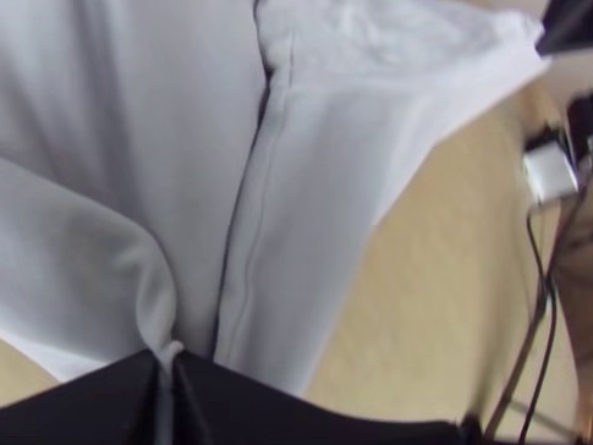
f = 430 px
What's the camera's distance to point 3,100?
a: 25 cm
b: 85 cm
c: 13 cm
d: 46 cm
c

Let me check the distance from point 3,100 to point 471,406.
a: 38 cm
b: 7 cm
c: 12 cm
d: 21 cm
a

How do point 22,64 and point 379,314 compare, which is closer to the camera?
a: point 22,64
b: point 379,314
a

Point 386,289 is how far from the camera?
a: 28 cm
b: 14 cm
c: 7 cm
d: 4 cm
a

Estimate the distance from the camera to point 138,126.
a: 16 cm
b: 26 cm
a

If you measured straight from point 138,126 to point 22,64 with a ruler, what would you get?
a: 24 cm
b: 6 cm
c: 48 cm
d: 12 cm
b

